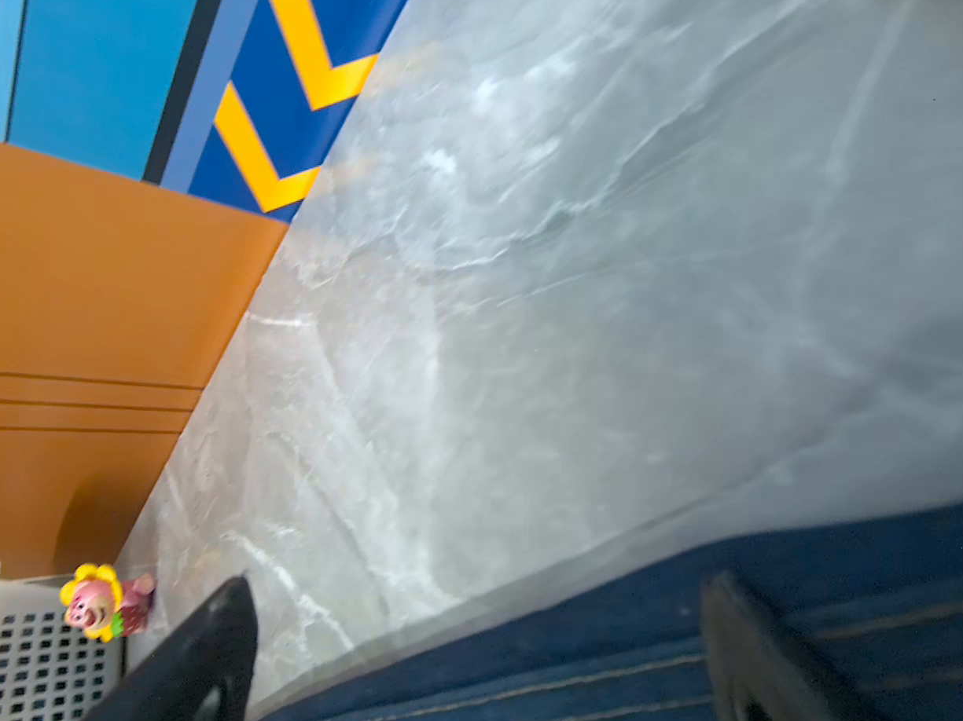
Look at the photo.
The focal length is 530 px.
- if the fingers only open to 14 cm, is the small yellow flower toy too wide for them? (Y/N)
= N
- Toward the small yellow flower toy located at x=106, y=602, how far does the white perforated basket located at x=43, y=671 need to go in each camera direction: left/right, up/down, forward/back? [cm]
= 5.7 to the right, 5.8 up and 0.8 back
